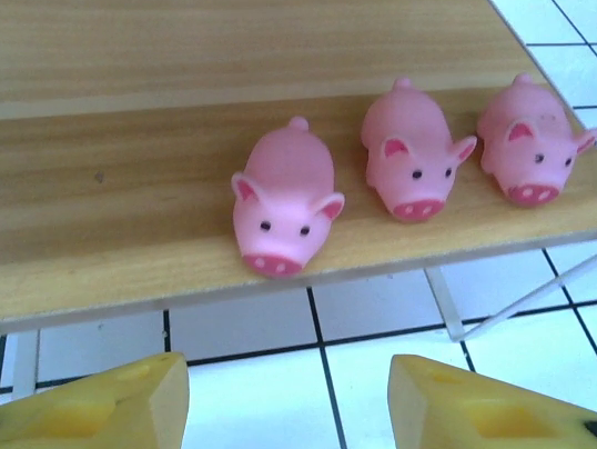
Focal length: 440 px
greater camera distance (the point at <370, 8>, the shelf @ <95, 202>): The point at <370, 8>.
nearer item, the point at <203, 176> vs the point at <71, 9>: The point at <203, 176>.
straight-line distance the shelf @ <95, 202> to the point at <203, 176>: 37 mm.
